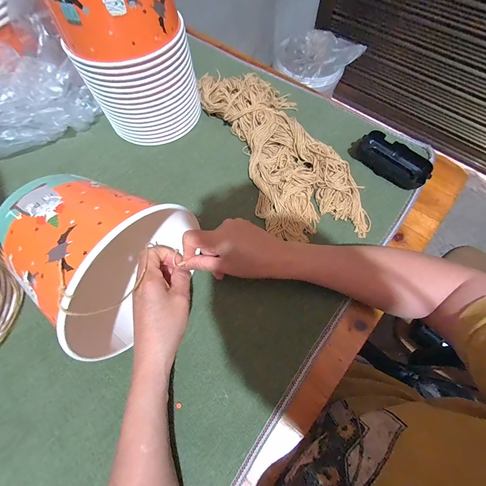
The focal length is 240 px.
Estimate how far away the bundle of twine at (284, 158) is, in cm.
38.6
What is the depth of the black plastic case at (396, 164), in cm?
38.0
